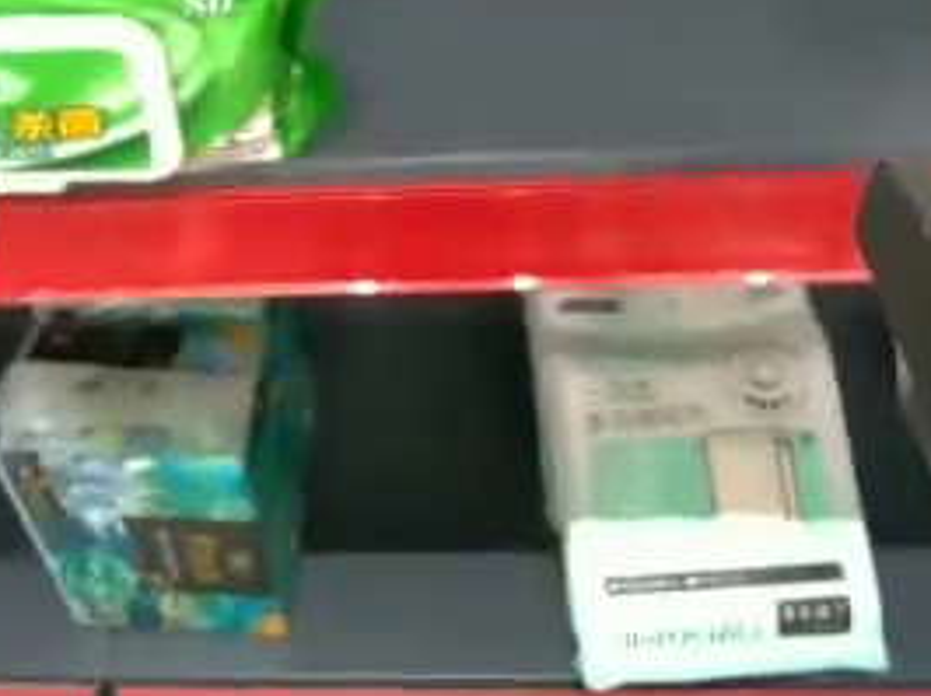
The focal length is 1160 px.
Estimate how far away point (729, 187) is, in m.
0.388
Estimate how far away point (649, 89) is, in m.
0.420
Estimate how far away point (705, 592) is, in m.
0.649
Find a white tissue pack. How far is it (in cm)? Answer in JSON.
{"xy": [684, 372], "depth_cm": 69.0}
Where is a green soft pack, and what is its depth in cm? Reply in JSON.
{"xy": [47, 12], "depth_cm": 34.2}
